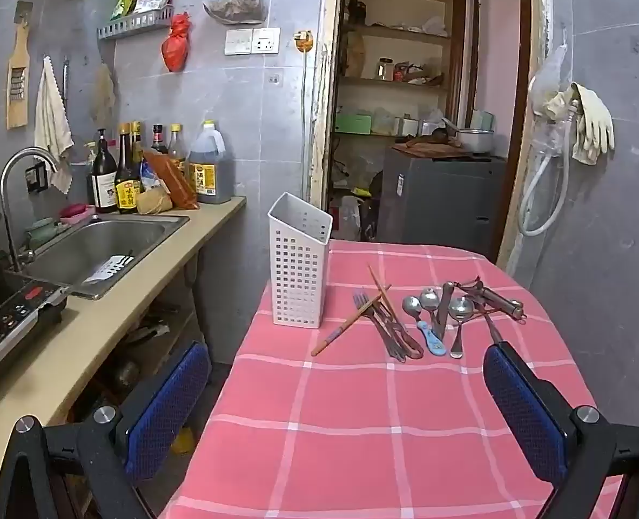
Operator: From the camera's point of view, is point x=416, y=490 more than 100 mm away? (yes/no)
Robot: Yes.
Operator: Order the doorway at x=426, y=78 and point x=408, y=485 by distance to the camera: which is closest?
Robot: It's point x=408, y=485.
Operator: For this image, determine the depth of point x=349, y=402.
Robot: 340 mm from the camera.
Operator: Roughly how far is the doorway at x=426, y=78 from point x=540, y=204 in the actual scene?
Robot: The distance is about 1451 mm.
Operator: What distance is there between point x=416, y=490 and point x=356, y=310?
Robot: About 320 mm, straight-line.
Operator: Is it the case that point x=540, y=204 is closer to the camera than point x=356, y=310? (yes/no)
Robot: No.
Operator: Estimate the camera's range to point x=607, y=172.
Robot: About 650 mm.
